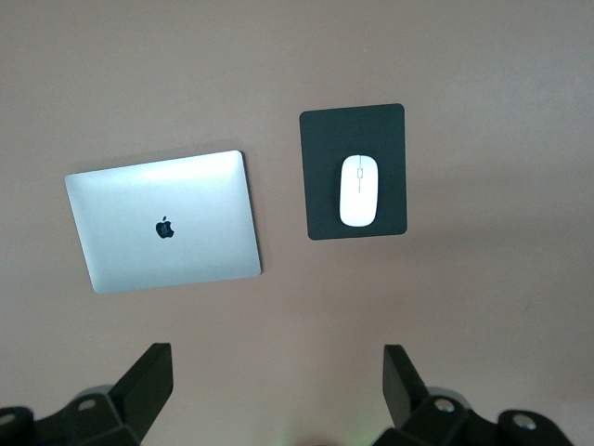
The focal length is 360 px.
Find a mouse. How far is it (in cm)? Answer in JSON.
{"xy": [359, 177], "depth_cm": 55.9}
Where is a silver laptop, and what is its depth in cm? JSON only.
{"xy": [163, 223], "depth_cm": 60.5}
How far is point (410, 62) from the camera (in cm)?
54.7
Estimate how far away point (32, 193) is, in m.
0.613
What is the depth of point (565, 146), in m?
0.561
